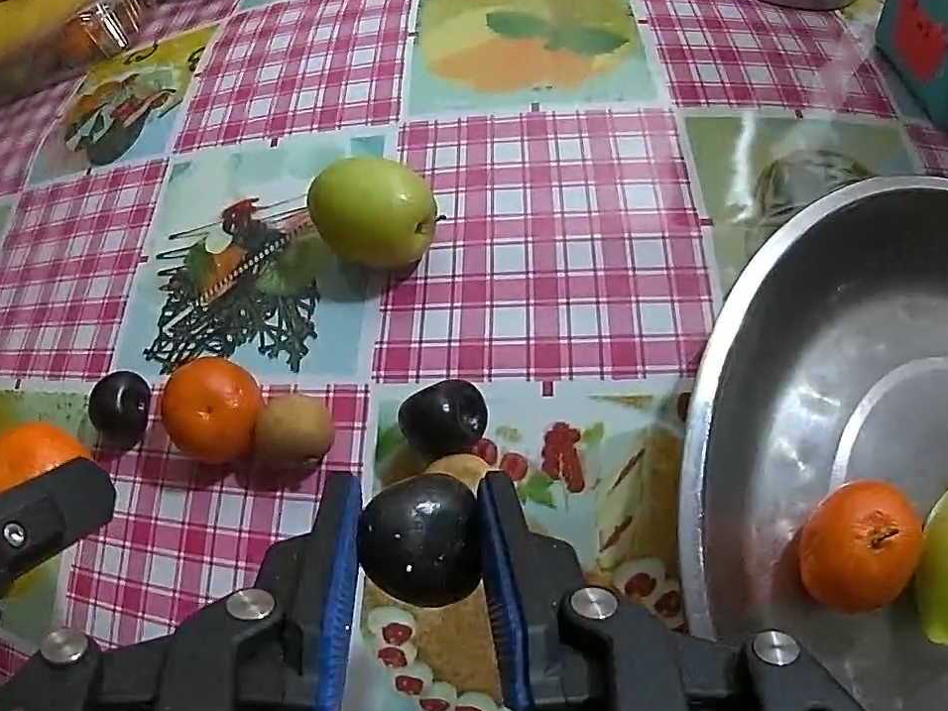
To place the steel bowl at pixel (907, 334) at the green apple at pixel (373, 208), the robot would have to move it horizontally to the left in the image.
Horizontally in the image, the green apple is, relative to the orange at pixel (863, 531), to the left.
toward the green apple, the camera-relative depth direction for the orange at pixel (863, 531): farther
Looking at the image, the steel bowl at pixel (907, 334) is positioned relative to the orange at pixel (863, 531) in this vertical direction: up.
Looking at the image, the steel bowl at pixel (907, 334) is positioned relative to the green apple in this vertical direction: down.
